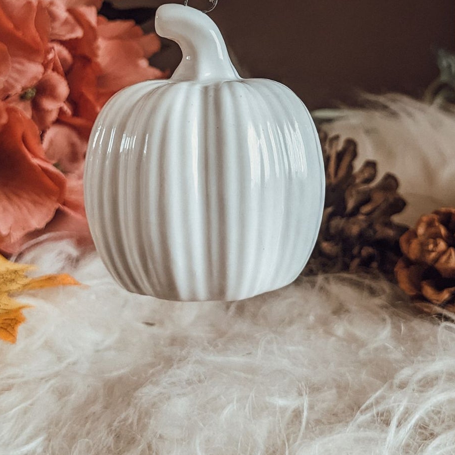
(1) The white ceramic pumpkin is how far from the camera, in centimeters? Reply in plain English.
Solution: About 22.7 cm from the camera.
(2) Is the distance from the camera to point column 294, row 429 smaller than the distance from the camera to point column 37, row 207? (yes/no)
Solution: Yes.
(3) Tell me the distance between the camera and the pumpkin stem at column 195, row 44. Measure in centimeters. Reply in plain English.
Solution: 23.9 cm.
(4) How far does point column 310, row 413 lie from the point of view of this shot, in centimeters? Reply in plain English.
Solution: About 27.2 cm from the camera.
